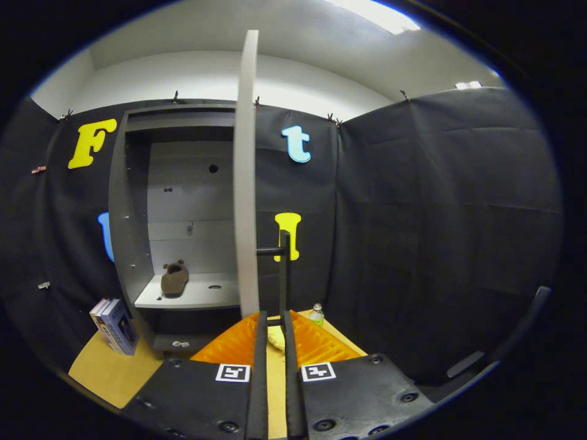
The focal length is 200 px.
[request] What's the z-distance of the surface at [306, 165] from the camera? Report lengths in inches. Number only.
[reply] 46.0
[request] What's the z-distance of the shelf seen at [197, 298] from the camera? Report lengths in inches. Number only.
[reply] 19.5
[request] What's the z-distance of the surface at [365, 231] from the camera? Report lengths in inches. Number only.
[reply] 43.8
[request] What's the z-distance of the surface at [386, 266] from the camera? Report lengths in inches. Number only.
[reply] 38.4
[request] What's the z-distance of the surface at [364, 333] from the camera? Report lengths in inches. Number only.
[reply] 40.3
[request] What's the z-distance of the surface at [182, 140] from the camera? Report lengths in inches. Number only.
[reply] 25.3
